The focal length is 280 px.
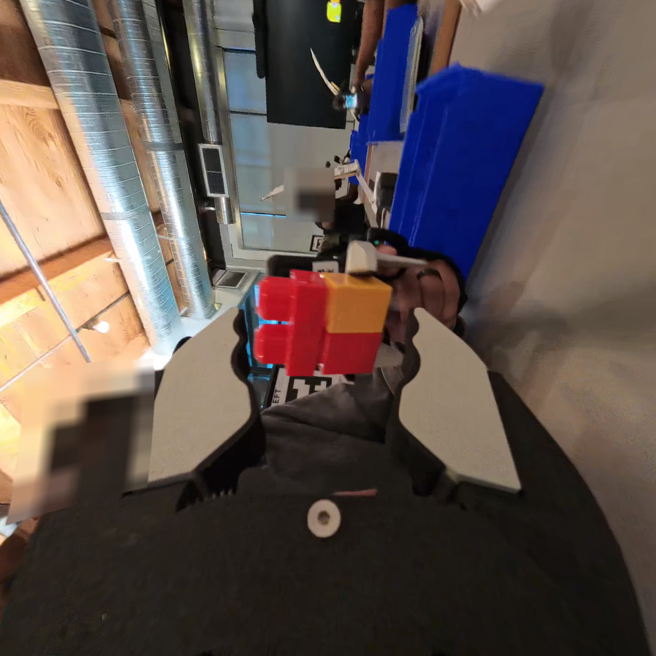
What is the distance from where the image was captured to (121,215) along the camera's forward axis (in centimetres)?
249.5

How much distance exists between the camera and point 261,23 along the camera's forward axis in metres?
2.81

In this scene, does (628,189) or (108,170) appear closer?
(628,189)

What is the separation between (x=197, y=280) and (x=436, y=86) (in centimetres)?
387.1

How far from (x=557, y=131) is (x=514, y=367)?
0.25m

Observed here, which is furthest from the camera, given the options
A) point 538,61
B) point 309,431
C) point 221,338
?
point 309,431

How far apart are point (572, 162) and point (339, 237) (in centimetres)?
247.2

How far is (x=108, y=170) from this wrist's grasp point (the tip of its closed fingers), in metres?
3.13

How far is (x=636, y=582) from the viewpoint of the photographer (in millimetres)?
179

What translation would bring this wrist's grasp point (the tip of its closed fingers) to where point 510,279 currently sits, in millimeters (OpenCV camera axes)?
(220, -49, 187)

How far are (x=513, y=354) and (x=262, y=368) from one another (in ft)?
6.21

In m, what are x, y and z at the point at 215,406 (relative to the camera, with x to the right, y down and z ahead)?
(-0.031, 0.021, 0.075)

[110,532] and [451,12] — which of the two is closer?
[110,532]

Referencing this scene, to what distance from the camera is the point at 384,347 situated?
0.24 m

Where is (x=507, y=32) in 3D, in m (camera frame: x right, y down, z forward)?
(0.248, -0.407, 0.379)

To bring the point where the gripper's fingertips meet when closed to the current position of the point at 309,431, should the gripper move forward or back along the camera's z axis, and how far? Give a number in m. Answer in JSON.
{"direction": "forward", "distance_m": 0.352}

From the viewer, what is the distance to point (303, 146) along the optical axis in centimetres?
450.8

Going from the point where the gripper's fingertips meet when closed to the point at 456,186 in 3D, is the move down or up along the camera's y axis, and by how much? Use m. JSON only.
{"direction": "up", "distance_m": 0.171}

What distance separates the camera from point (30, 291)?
2092mm

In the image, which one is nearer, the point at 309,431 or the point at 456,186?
the point at 456,186

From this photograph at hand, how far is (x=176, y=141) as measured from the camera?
292.6cm

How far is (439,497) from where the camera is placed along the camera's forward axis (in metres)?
0.07

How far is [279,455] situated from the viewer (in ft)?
1.52

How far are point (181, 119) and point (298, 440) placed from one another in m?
5.01

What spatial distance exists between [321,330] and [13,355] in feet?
10.90

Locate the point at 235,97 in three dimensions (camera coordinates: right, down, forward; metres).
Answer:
(-1.439, -3.602, 4.302)

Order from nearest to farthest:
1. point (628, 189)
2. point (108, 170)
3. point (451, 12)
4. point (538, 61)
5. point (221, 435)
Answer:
point (221, 435)
point (628, 189)
point (538, 61)
point (451, 12)
point (108, 170)
